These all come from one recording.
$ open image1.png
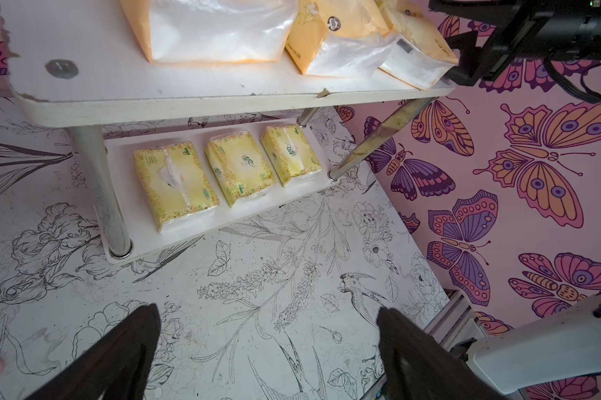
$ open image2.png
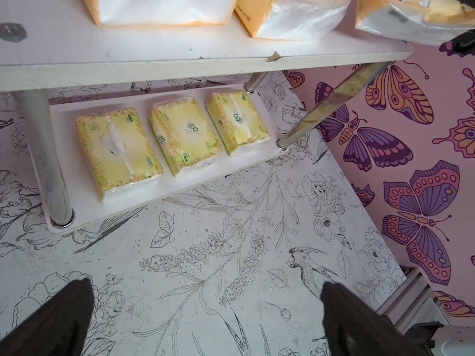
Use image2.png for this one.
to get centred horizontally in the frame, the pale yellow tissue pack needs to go right.
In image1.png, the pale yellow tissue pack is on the left.
